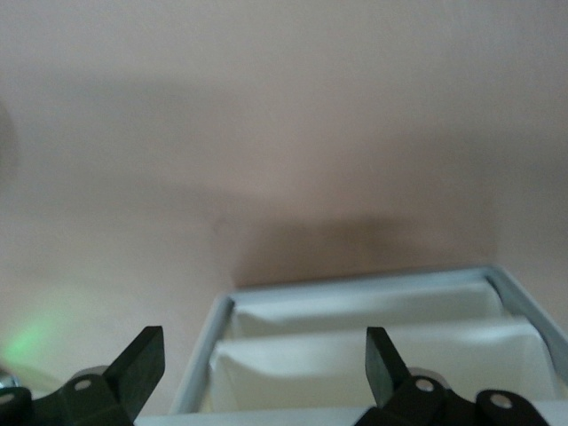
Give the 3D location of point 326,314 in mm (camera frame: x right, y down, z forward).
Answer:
(39, 97, 341)

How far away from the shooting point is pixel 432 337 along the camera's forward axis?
0.268m

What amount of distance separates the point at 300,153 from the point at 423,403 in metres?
0.235

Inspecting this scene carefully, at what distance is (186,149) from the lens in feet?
1.024

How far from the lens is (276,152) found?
1.000 ft

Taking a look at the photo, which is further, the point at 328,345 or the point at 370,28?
the point at 328,345

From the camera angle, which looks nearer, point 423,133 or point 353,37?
point 353,37

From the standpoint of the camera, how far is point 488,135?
0.919 feet

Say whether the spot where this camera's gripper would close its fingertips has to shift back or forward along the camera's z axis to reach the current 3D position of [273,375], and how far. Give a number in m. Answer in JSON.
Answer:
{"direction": "forward", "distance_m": 0.133}

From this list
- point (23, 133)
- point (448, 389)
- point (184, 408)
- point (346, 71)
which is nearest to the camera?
point (448, 389)

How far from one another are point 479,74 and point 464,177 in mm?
83

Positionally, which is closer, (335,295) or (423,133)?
(423,133)

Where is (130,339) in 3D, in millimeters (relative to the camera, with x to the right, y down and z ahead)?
(-198, 155, 431)

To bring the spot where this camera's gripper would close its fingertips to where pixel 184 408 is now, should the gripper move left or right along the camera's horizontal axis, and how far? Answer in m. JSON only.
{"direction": "left", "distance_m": 0.063}

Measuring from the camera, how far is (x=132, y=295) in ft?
1.303

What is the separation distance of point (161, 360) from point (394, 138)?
0.240 metres

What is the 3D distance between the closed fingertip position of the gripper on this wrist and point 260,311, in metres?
0.188

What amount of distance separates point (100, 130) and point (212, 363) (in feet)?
0.754

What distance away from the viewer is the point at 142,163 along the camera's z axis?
1.059 ft

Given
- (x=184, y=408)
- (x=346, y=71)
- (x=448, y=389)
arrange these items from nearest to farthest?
1. (x=448, y=389)
2. (x=184, y=408)
3. (x=346, y=71)

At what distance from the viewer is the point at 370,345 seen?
0.143 m

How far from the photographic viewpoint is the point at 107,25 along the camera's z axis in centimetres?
27.3

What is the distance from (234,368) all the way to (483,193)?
0.266 metres

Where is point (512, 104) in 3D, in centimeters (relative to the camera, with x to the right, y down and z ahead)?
(17.7, -8.9, 26.8)

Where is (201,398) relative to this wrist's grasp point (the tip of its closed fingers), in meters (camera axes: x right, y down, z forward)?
(-0.055, 0.078, 0.099)

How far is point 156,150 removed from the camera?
0.315m

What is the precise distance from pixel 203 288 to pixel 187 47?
241 mm
